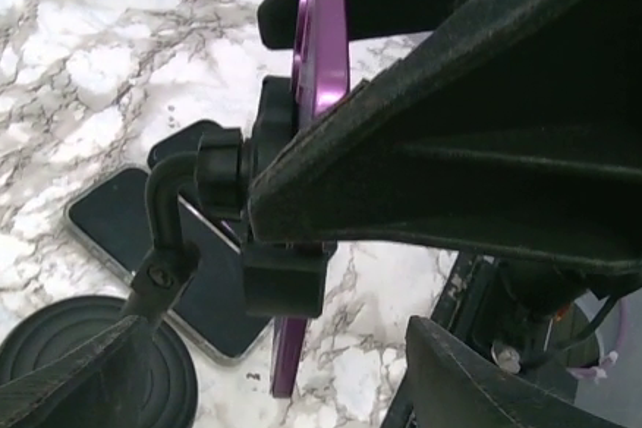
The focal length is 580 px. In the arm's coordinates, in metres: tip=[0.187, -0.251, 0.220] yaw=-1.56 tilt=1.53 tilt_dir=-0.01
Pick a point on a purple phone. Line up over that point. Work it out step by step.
Purple phone: pixel (320, 52)
Where the gripper would land: (277, 330)
Offset right in the image: about -0.016 m (measured parallel to the ground, though from here the point appears right of the landing spot)
Offset up in the image: about 0.033 m
Image right, in the arm's axes = (cos(yaw), sin(yaw)) = (cos(-1.56), sin(-1.56)) = (0.011, -1.000)
Image up, in the arm's axes = (-sin(yaw), cos(yaw)) = (1.000, 0.011)
Move = offset right * image right + offset up * image up = -0.016 * (0.011, -1.000) + 0.033 * (1.000, 0.011) = (0.033, 0.016) m
Goal = tip + move = (0.187, -0.251) + (0.033, 0.016) = (0.220, -0.235) m
Distance to move = sqrt(0.033^2 + 0.016^2) = 0.037 m
Lined up to begin with (within 0.02 m)? 0.037 >= 0.02, so no
